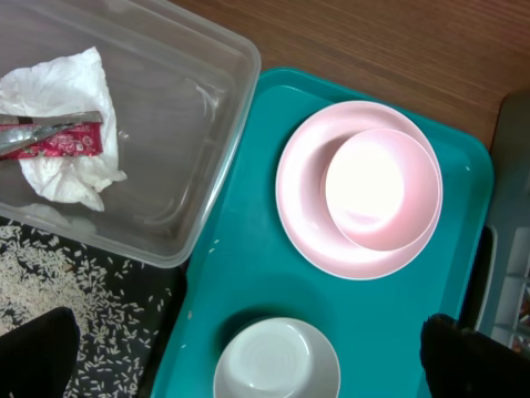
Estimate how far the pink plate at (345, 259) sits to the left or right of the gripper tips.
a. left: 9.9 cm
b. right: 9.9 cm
b

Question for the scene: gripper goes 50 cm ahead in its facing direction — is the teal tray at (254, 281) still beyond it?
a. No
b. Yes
a

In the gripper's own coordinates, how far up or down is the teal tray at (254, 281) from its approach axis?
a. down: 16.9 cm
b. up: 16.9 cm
a

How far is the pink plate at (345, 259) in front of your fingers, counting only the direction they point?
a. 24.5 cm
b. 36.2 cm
a

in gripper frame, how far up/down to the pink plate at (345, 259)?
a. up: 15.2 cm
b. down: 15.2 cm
b

